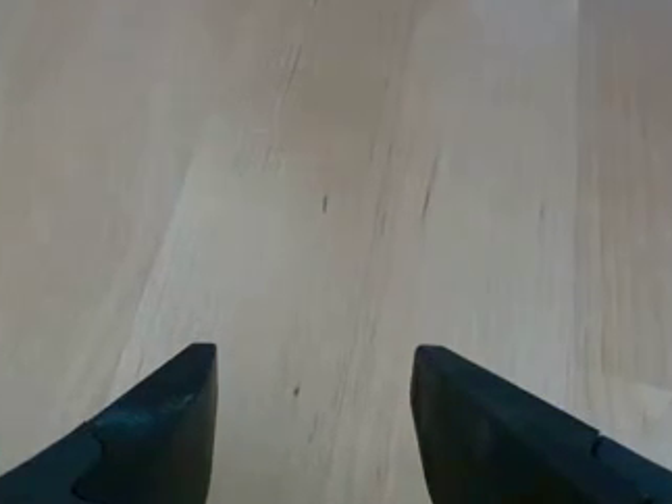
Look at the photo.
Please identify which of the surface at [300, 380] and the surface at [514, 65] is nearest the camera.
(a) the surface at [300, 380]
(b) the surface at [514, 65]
a
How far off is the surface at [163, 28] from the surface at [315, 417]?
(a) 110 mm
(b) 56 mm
a
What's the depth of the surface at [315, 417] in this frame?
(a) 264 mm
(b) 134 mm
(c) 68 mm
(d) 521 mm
b
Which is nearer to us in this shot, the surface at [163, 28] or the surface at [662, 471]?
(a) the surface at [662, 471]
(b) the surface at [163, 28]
a
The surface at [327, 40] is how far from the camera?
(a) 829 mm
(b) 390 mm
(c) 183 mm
c
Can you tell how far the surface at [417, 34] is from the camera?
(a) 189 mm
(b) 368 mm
a
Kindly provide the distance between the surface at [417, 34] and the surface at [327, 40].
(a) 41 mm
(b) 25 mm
b
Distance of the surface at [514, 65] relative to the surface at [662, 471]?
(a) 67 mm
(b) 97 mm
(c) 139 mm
c
